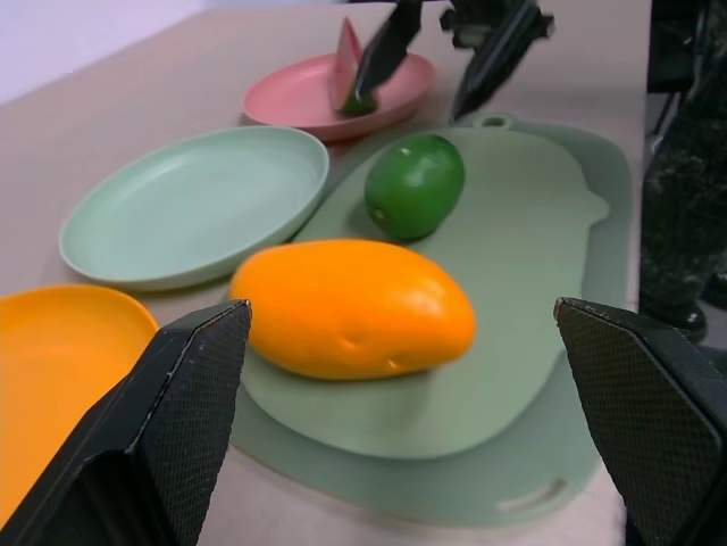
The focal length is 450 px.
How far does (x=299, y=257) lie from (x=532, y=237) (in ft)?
0.465

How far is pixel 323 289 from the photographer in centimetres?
18.5

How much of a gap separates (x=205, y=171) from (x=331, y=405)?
25.9cm

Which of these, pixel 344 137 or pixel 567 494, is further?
pixel 344 137

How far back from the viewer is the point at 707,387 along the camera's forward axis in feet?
0.205

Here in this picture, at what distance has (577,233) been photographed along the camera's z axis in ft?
0.841

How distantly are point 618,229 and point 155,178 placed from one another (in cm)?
34.3

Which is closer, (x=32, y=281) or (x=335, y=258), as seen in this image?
(x=335, y=258)

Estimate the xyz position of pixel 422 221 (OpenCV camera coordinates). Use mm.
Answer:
(32, -29, 241)

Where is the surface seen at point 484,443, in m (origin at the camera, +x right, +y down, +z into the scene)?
(0.048, 0.066, 0.175)

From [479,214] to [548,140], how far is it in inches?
4.07

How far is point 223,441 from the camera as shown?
8.3 centimetres

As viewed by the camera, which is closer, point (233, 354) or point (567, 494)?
point (233, 354)

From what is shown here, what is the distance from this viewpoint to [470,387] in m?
0.194

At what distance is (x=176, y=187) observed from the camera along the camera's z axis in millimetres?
360

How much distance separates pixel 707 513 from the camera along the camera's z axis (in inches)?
2.30

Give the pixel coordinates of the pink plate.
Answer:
(297, 94)

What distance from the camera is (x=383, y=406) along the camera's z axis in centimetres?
19.1
